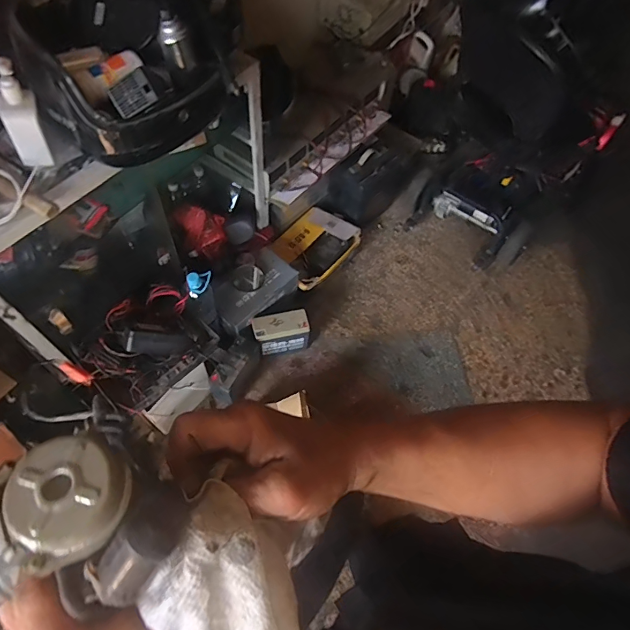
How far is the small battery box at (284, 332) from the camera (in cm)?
141.3
